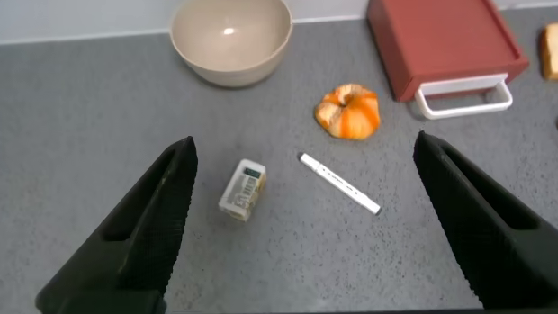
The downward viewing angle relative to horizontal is 66°.
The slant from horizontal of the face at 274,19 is 63°.
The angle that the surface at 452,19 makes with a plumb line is 89°.
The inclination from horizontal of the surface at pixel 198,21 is 67°.
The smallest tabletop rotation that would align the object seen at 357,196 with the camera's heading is 49°.
